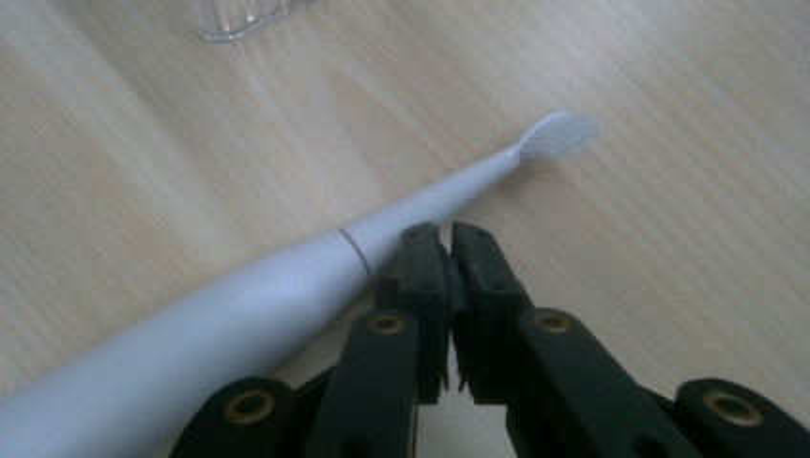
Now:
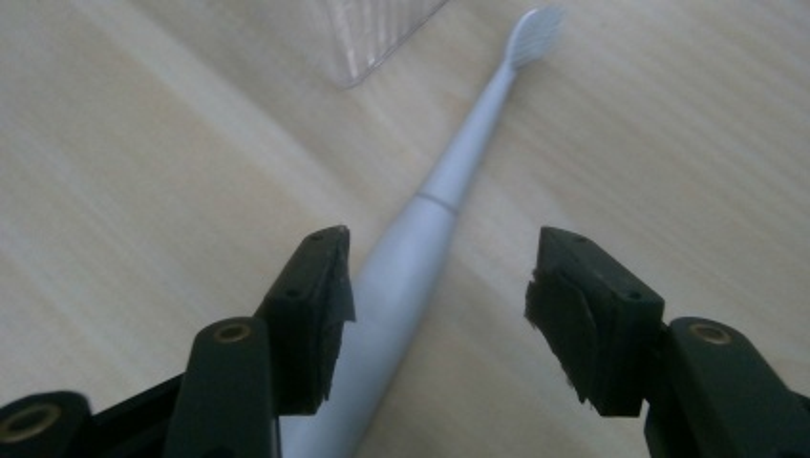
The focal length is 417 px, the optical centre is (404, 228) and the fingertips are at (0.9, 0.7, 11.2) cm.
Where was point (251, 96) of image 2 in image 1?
[81, 21]
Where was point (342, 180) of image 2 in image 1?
[184, 147]
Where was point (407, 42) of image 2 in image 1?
[302, 9]
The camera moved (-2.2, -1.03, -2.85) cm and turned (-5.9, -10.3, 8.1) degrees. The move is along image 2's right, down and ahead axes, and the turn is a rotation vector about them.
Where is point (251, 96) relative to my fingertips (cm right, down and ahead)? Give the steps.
In image 1: (81, 21)
Lens distortion: small
With the camera's turn undone = (81, 21) rotated by (5.9, 10.3, -8.1) degrees = (149, 34)
Disparity in x = 149 - 251 = -102 px
Pixels from centre = 149 - 404 = -255 px
Depth = (focal length * move right - pixels from centre * move ahead) / disparity = (417 * (-2.2) - (-255) * (-2.85)) / (-102) = (-917.4 - 726.75) / (-102) = -1644.15 / (-102) = 16.1 cm
Right of the camera = (x - centre x) * depth / focal length = (251 - 404) * 16.1 / 417 = -5.9 cm
Down from the camera = (y - centre y) * depth / focal length = (96 - 228) * 16.1 / 417 = -5.1 cm
From the fingertips = (right, down, depth) - fingertips = (-5.9, -5.1, 16.1) - (0.9, 0.7, 11.2) = (-6.8, -5.8, 4.9) cm
Between the fingers? no
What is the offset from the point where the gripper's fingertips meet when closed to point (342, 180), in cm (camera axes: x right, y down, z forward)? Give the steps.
In image 1: (184, 147)
Lens distortion: small
With the camera's turn undone = (184, 147) rotated by (5.9, 10.3, -8.1) degrees = (257, 135)
Disparity in x = 257 - 342 = -85 px
Pixels from centre = 257 - 404 = -147 px
Depth = (focal length * move right - pixels from centre * move ahead) / disparity = (417 * (-2.2) - (-147) * (-2.85)) / (-85) = (-917.4 - 418.95) / (-85) = -1336.35 / (-85) = 15.7 cm
Right of the camera = (x - centre x) * depth / focal length = (342 - 404) * 15.7 / 417 = -2.3 cm
Down from the camera = (y - centre y) * depth / focal length = (180 - 228) * 15.7 / 417 = -1.8 cm
From the fingertips = (right, down, depth) - fingertips = (-2.3, -1.8, 15.7) - (0.9, 0.7, 11.2) = (-3.2, -2.5, 4.5) cm
Between the fingers? no
